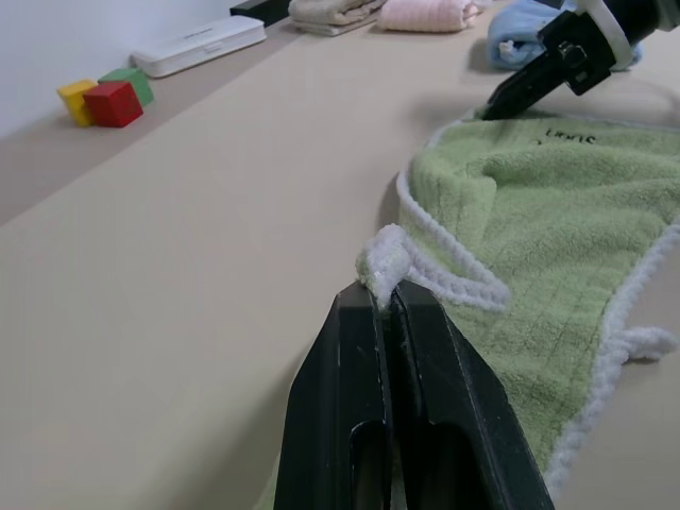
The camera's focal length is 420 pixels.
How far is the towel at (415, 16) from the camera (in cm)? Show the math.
Physical size ≈ 14.3 cm
Endpoints: (379, 16), (476, 16)
Apparent size = 476 - 379 = 97 px
Distance from the camera = focal length × physical size / apparent size = 420 × 14.3 / 97 = 61.9 cm
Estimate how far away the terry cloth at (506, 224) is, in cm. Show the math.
Physical size ≈ 18.7 cm
Endpoints: (419, 154), (665, 353)
Apparent size = √((665 - 419)² + (353 - 154)²) = 316 px
Distance from the camera = focal length × physical size / apparent size = 420 × 18.7 / 316 = 24.9 cm
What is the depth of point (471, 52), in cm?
53.0
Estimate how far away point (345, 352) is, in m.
0.07
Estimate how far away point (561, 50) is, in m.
0.32
